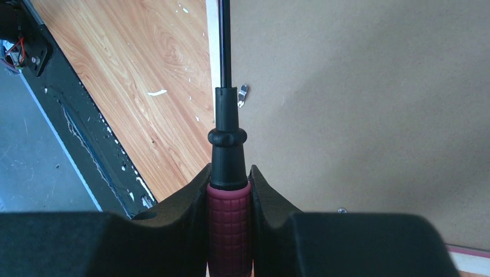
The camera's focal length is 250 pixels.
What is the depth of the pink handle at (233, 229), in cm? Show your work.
True span ≈ 1.7 cm
Edges: (209, 230), (251, 229)
Span in the image = √((251 − 209)² + (230 − 229)²) = 42 px
Depth = focal length × true span ÷ span in the image = 250 × 1.7 ÷ 42 = 10.1 cm
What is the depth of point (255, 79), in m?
0.246
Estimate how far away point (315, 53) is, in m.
0.216
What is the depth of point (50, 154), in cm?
46.8
